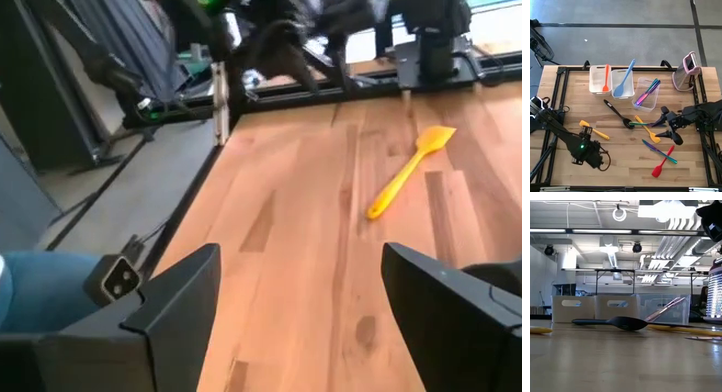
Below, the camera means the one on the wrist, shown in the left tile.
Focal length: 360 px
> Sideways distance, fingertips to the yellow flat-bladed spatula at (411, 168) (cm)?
right: 16.6 centimetres
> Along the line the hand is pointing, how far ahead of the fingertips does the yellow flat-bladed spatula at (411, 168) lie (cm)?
34.1 centimetres
